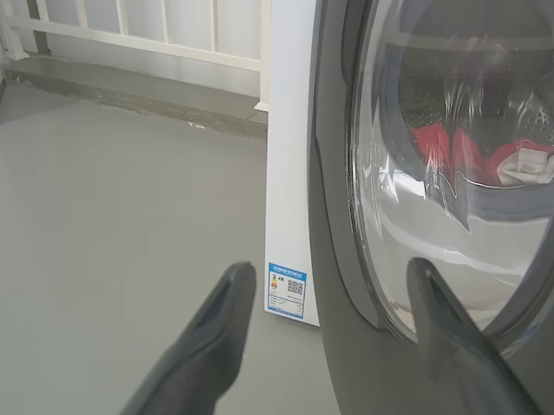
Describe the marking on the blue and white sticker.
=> It has a blue header and a square black-and-white QR code.
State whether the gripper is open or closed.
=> The gripper is open, with its two fingers spread apart.
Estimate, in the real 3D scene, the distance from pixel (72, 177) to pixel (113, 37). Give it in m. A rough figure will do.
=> 0.6m
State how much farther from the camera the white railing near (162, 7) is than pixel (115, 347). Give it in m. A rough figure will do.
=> 0.7m
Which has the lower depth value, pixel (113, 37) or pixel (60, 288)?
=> Pixel (60, 288)
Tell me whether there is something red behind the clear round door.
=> Yes, there is red fabric behind the clear door.
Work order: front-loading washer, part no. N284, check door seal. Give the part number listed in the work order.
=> N284
